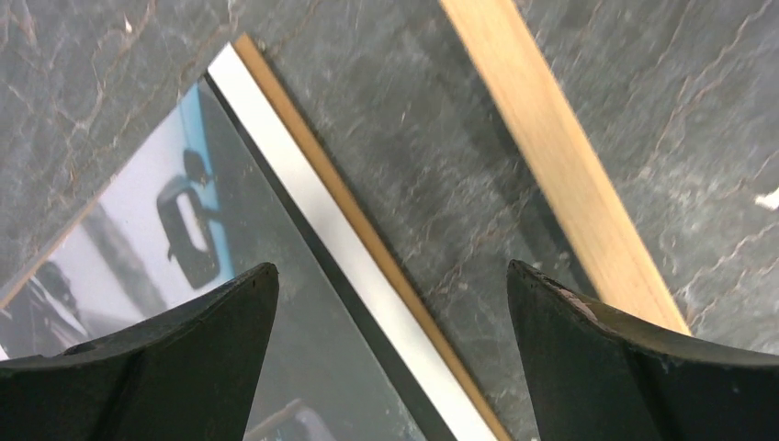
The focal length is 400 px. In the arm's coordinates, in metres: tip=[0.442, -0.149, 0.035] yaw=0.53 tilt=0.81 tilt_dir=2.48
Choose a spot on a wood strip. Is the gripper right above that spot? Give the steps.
Wood strip: pixel (542, 123)
Spot straight below the gripper: (408, 259)
Offset right in the image ≈ 0.051 m
Offset up in the image ≈ 0.053 m
Image right, in the arm's axes = (cos(yaw), sin(yaw)) = (cos(0.53), sin(0.53)) = (0.863, 0.506)
Image up, in the arm's axes = (-sin(yaw), cos(yaw)) = (-0.506, 0.863)
Move = offset right · image right + offset up · image up = 0.051 · (0.863, 0.506) + 0.053 · (-0.506, 0.863) = (0.017, 0.072) m
New position = tip + move = (0.442, -0.149) + (0.017, 0.072) = (0.459, -0.077) m
Length of the move = √(0.017² + 0.072²) = 0.074 m
Lined up (within 0.02 m)? 0.074 ≥ 0.02, so no
